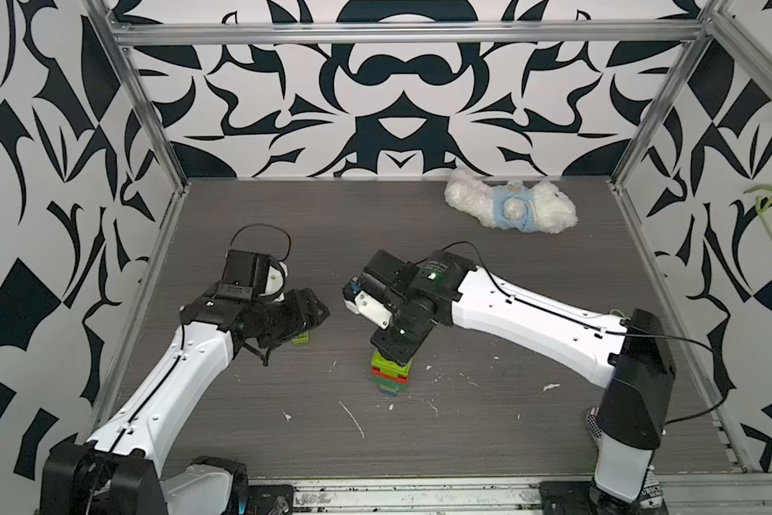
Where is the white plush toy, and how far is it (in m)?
(542, 207), 1.054 m
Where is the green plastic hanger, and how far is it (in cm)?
(761, 202), 80.1 cm
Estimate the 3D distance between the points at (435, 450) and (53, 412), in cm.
66.2
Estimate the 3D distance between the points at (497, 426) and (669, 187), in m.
0.684
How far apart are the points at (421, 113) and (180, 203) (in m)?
0.672
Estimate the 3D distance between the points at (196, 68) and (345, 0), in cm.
36.3
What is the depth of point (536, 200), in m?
1.067
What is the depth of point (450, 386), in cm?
88.9
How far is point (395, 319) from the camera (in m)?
0.671
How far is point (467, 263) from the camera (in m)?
0.569
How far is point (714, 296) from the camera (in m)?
0.941
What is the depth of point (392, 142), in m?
1.167
